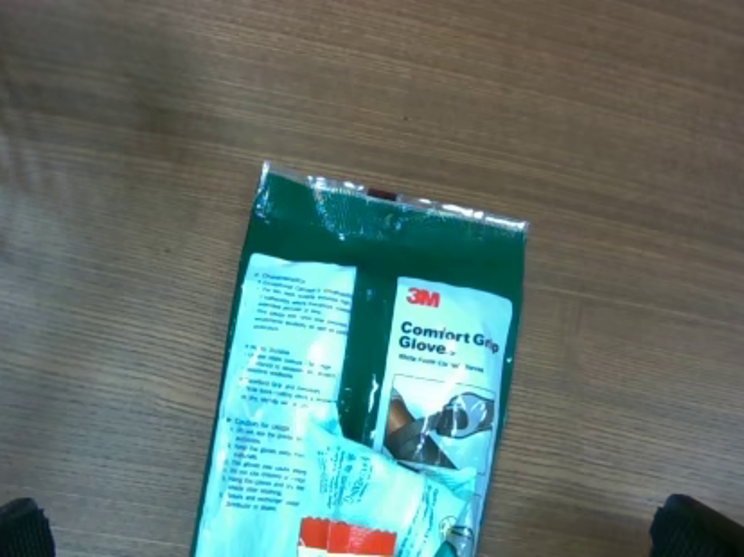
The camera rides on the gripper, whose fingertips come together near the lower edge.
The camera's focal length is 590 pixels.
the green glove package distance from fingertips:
0.17 m.
